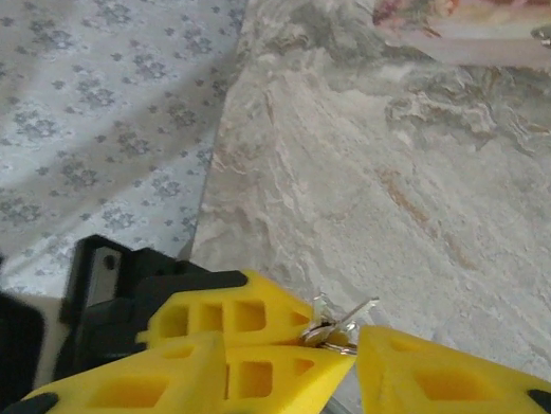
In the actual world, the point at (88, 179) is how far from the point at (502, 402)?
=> approx. 62.1 cm
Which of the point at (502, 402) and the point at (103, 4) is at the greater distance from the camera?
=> the point at (103, 4)
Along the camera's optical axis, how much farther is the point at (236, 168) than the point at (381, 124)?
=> approx. 18.7 cm
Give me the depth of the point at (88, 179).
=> approx. 59.8 cm
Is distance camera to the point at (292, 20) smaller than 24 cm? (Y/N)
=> N
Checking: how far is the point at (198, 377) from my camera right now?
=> approx. 7.4 cm
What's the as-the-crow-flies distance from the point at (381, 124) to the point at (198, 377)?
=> approx. 34.4 cm
